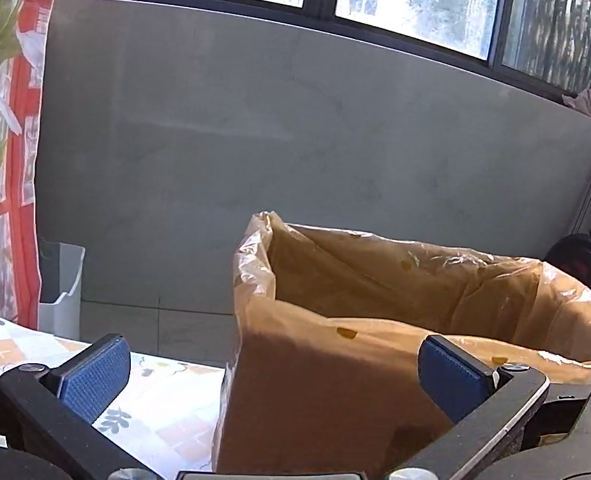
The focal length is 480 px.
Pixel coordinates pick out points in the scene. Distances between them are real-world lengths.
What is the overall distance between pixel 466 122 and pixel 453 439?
67.03 inches

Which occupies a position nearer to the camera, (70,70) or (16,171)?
(16,171)

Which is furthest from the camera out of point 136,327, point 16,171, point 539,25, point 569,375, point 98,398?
point 539,25

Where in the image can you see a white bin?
(62, 287)

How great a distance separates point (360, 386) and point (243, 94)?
1268 millimetres

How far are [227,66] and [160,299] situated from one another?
80.3 cm

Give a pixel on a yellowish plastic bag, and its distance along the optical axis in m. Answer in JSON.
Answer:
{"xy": [410, 306], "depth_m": 0.442}

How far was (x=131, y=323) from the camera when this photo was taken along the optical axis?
151.0cm

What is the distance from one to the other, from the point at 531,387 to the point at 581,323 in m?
0.339

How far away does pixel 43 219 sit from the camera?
1.377 meters

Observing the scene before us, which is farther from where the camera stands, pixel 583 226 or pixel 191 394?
pixel 583 226

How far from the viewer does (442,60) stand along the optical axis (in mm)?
1603

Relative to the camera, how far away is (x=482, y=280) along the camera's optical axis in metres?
0.443

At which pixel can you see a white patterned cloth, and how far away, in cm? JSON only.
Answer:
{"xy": [155, 402], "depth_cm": 47.2}

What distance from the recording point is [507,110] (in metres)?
1.630

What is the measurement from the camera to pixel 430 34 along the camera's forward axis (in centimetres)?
161.6

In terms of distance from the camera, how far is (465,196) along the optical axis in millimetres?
1719

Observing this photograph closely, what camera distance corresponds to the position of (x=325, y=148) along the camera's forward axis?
1520 millimetres

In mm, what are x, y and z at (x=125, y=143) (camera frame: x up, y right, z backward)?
(290, -510, -1357)

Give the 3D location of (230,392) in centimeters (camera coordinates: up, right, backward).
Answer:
(-8.6, -3.6, -26.0)
